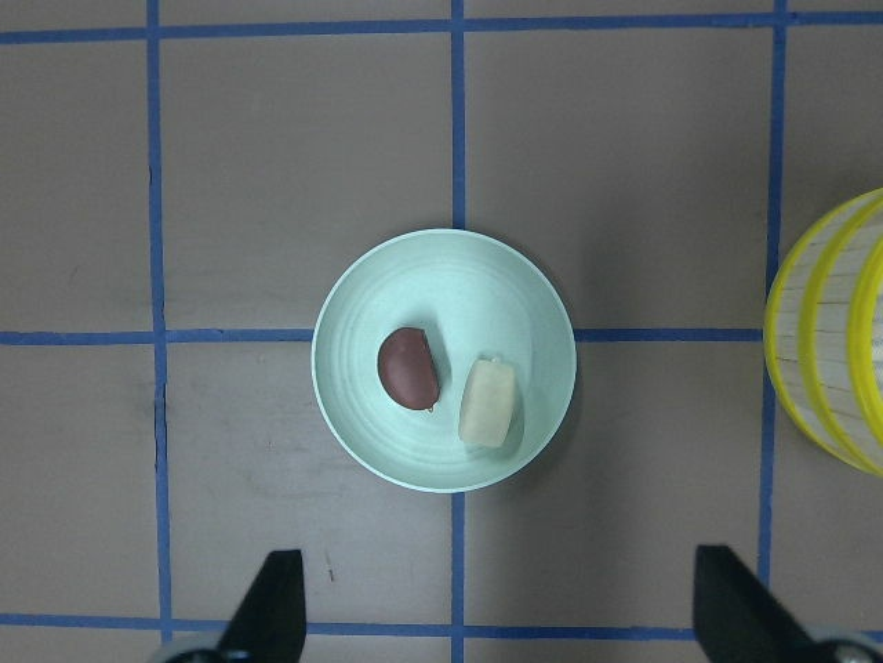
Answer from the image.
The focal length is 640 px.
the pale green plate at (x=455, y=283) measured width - 200 millimetres
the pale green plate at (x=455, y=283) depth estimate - 500 millimetres
